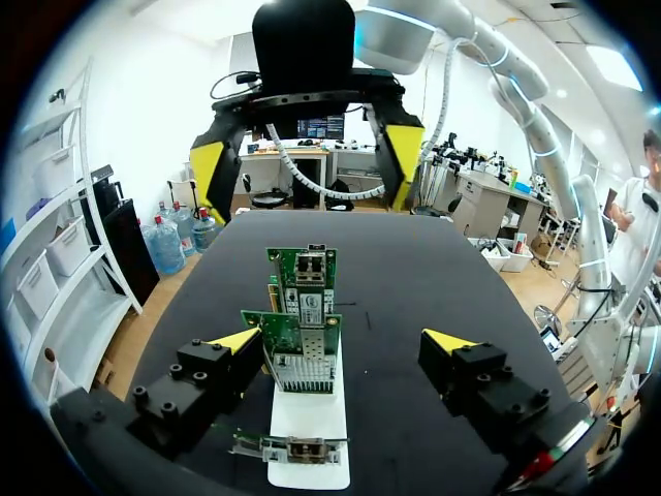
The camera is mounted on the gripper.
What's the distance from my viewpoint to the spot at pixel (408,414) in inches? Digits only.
7.5
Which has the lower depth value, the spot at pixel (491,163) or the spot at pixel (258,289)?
spot at pixel (258,289)
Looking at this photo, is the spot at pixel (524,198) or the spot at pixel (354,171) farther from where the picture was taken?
spot at pixel (354,171)
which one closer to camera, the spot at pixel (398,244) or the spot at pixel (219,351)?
spot at pixel (219,351)
